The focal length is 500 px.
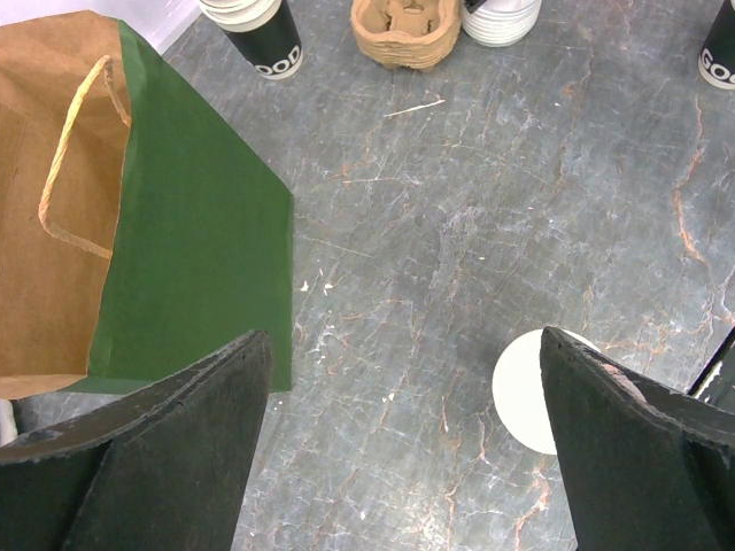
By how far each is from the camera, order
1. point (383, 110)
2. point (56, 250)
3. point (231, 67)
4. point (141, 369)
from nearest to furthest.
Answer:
point (141, 369), point (56, 250), point (383, 110), point (231, 67)

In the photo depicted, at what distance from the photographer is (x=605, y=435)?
94 mm

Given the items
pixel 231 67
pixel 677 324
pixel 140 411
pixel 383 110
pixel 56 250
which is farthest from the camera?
pixel 231 67

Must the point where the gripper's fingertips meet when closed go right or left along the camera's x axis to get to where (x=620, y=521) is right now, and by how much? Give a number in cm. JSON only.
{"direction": "right", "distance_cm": 3.6}

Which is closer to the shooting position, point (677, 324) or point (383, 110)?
point (677, 324)

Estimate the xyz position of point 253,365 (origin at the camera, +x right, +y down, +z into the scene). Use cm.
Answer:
(-2.9, 2.3, 13.2)

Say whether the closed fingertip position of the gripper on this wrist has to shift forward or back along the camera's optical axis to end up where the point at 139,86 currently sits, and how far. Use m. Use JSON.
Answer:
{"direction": "forward", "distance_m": 0.143}

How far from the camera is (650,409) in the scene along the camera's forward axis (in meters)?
0.081

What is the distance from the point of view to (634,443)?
0.082m

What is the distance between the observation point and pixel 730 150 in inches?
18.43

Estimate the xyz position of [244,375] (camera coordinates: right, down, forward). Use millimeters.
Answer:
(-30, 25, 125)

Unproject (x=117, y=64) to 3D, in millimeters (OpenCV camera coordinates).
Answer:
(-159, -135, 331)

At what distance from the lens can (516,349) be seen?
36.0 cm

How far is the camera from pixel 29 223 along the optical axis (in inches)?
14.10

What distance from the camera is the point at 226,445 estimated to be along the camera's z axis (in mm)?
114

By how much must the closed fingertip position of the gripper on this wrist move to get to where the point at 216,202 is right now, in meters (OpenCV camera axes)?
(-0.120, -0.072, 0.225)

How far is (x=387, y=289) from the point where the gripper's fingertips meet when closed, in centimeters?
35.6

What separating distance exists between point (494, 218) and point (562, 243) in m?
0.072

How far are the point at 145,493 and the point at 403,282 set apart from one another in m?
0.430

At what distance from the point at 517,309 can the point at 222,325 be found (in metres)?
0.272

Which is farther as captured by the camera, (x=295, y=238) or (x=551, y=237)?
(x=295, y=238)

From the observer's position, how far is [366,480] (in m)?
0.464

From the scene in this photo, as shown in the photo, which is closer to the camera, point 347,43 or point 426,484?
point 426,484

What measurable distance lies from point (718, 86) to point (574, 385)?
539mm

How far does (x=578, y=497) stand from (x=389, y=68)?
0.543 m

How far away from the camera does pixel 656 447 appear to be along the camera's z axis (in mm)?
75

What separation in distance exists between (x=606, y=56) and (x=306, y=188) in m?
0.360
